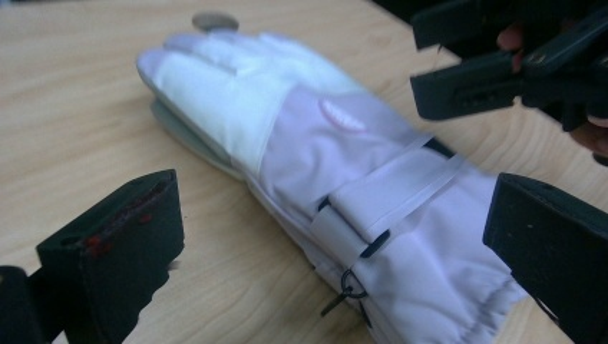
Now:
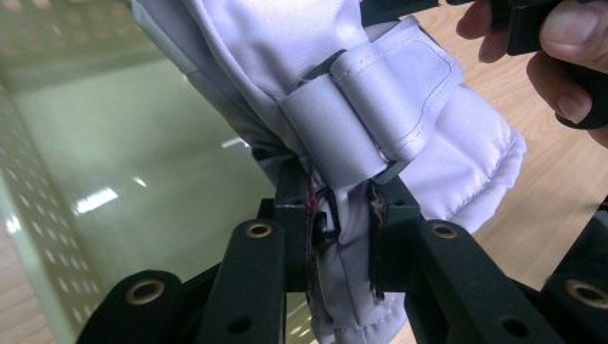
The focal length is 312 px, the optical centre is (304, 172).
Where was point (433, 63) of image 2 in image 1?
moved
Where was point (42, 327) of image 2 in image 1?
out of view
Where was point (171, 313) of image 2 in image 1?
on the gripper
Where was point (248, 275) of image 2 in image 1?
on the gripper
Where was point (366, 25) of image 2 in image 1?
moved
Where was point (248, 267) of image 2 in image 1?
on the gripper
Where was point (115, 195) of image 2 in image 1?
out of view
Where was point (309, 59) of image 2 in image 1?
moved
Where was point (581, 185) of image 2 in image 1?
out of view
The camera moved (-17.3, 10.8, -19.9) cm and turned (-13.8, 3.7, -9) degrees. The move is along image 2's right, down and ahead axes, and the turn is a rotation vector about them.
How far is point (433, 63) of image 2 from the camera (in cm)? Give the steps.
Same point in image 1: it moved, so can't triangulate
Depth ≈ 9.8 cm
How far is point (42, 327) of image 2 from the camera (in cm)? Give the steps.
Same point in image 1: out of view, so can't triangulate
Depth ≈ 17.8 cm
